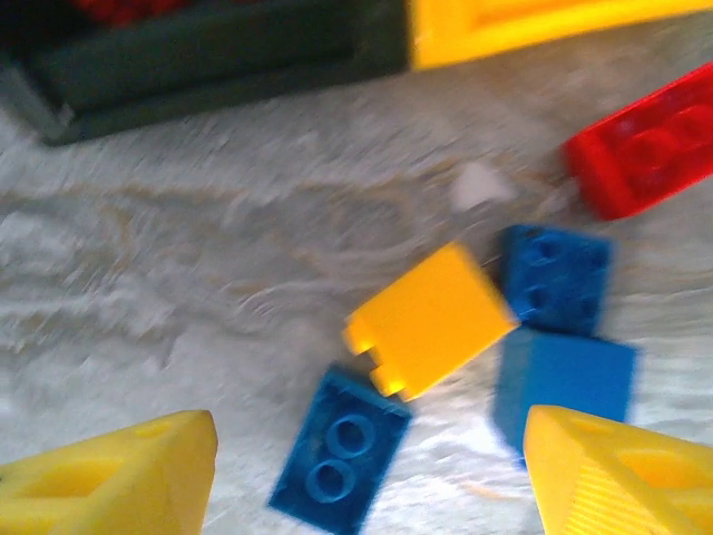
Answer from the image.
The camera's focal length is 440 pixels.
Input: Which one, the blue brick at (x=354, y=428) or the blue lego at (x=555, y=270), is not the rightmost of the two?
A. the blue lego B. the blue brick
Output: B
Input: If the blue brick at (x=354, y=428) tows the blue lego at (x=555, y=270) behind it, which way is the pair heading in the image, right or left?
A. left B. right
Output: A
Input: If each half of the frame held a separate inventory, which half's inventory, left or right, would be missing the red lego at (x=650, y=151)?
A. right B. left
Output: B
Input: Would nudging the red lego at (x=650, y=151) a little to the left in the camera's view make the gap between the red lego at (x=650, y=151) and the gripper smaller or larger?
A. smaller B. larger
Output: A
